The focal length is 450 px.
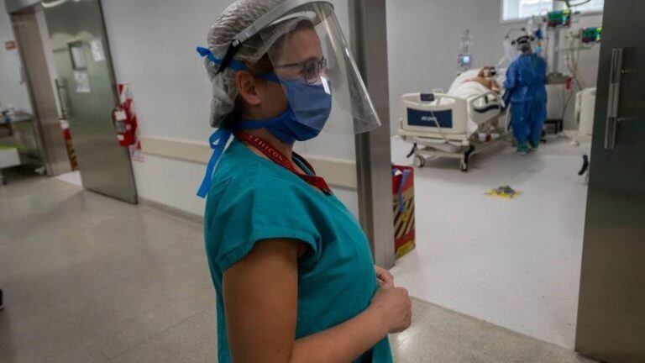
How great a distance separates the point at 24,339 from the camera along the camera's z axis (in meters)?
2.57

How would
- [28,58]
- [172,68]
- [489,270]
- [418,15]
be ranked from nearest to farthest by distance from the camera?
[489,270]
[172,68]
[28,58]
[418,15]

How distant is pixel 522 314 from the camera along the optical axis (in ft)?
7.97

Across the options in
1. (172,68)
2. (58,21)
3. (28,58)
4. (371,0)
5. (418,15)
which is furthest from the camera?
(418,15)

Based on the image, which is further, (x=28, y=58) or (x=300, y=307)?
(x=28, y=58)

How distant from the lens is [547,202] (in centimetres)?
409

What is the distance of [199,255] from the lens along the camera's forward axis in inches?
140

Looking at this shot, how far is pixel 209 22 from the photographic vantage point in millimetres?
3314

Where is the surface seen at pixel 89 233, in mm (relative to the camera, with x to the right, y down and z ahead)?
(-2188, 485, 4199)

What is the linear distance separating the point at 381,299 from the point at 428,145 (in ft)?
15.3

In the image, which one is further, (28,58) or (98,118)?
(28,58)

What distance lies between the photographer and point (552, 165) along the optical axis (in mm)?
5262

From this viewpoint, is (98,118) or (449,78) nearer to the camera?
(98,118)

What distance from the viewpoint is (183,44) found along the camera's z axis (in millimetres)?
3656

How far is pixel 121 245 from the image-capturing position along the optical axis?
151 inches

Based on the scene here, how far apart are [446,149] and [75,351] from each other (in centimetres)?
427

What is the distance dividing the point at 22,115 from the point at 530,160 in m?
7.03

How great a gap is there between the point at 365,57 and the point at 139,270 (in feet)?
7.47

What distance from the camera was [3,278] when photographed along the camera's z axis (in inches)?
134

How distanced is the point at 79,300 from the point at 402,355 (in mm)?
2150

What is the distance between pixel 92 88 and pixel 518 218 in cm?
445

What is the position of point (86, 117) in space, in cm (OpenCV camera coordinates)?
(-273, -74, 516)

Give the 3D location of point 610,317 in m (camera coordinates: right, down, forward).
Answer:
(1.26, 0.59, 1.96)
